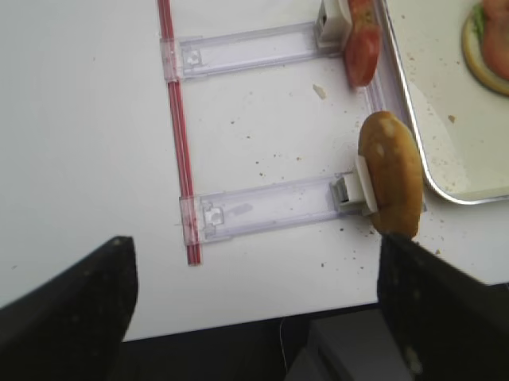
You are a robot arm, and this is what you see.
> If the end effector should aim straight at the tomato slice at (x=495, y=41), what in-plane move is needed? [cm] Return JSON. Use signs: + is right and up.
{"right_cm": 19.0, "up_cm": 5.3}
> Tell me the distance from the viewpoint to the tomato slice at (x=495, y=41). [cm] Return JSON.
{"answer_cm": 30.8}
